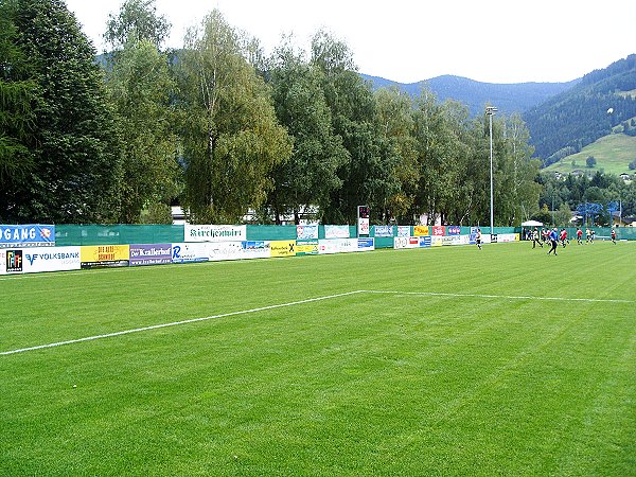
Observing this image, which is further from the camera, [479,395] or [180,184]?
[180,184]

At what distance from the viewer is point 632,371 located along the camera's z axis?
788 cm

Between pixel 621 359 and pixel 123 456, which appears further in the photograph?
pixel 621 359

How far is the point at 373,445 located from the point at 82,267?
2771 cm

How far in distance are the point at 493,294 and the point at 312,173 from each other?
132 ft

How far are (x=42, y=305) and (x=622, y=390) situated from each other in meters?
13.1

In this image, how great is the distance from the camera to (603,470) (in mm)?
4723

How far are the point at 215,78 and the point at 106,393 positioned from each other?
1755 inches

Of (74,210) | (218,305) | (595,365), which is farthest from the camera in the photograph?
(74,210)

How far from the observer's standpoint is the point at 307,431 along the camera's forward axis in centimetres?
559

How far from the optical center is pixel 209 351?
925cm

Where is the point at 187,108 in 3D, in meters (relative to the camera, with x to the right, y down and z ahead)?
(-10.25, -10.17, 49.00)

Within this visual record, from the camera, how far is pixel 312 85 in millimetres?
57500

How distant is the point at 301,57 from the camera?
63.0 metres

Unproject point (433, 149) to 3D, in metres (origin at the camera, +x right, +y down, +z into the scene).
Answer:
(13.53, -10.41, 73.62)

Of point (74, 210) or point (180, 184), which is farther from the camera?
point (180, 184)

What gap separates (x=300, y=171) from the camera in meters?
56.2

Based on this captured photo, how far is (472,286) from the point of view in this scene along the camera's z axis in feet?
62.7

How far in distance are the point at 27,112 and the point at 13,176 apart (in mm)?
3779

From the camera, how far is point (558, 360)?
27.7ft

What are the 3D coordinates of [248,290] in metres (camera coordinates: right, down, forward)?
(-2.05, 1.55, 18.47)

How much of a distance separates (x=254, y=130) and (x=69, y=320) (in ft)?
120

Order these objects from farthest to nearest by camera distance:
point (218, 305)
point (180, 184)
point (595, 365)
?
point (180, 184)
point (218, 305)
point (595, 365)
